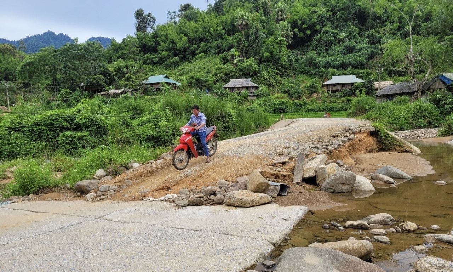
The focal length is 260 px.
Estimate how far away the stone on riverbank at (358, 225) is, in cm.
380.7
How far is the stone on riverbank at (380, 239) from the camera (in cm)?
335.7
